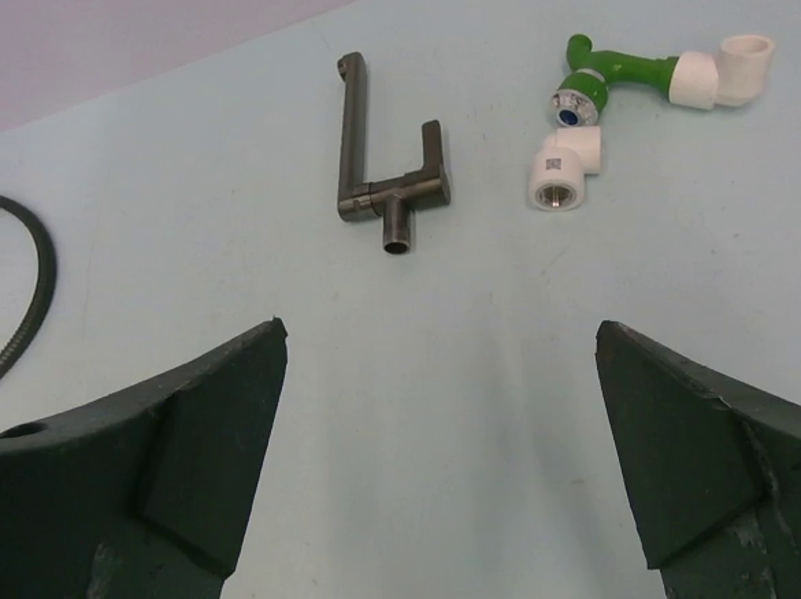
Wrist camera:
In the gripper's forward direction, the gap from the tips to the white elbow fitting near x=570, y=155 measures 210 mm.
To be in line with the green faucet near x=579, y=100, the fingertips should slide 100 mm right.
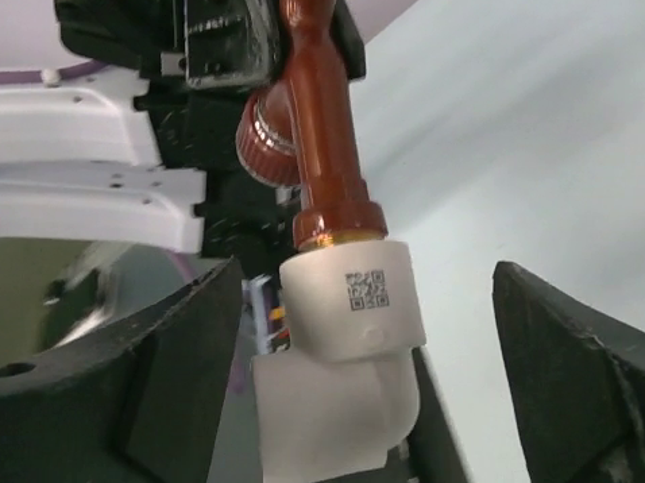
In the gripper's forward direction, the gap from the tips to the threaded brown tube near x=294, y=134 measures 40 mm.
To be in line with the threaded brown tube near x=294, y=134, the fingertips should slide 22 mm left.
